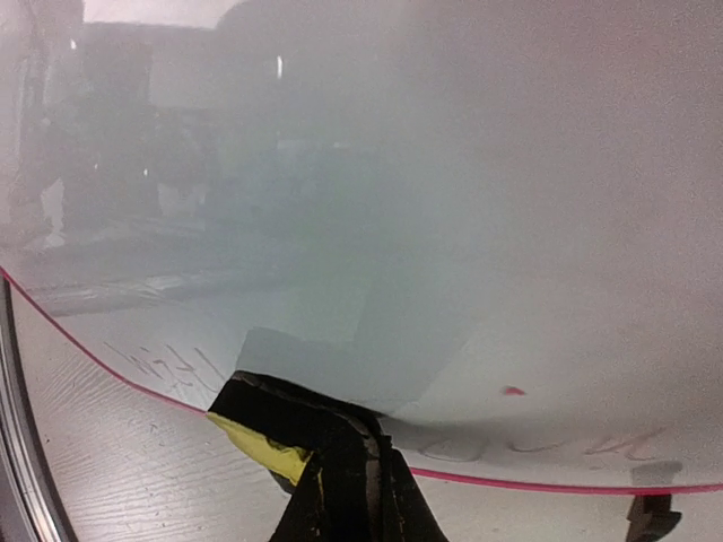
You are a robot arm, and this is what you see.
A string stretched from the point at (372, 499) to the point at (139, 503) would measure 23.7 centimetres.
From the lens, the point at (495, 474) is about 14.3 centimetres away.
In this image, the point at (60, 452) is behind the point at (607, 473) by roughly 12.7 centimetres.
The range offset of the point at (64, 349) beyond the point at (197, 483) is 6.0 centimetres.
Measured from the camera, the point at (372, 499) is 7.2 centimetres away.
